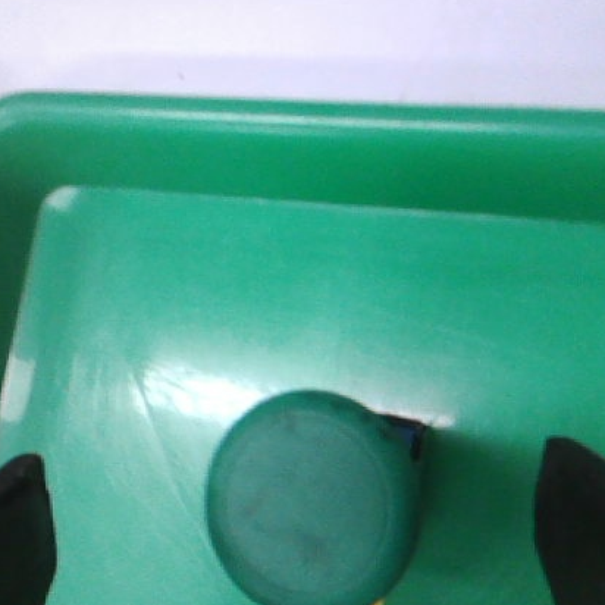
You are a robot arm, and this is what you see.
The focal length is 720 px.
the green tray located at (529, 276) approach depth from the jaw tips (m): 0.081
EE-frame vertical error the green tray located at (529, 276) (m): 0.012 up
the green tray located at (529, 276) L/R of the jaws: right
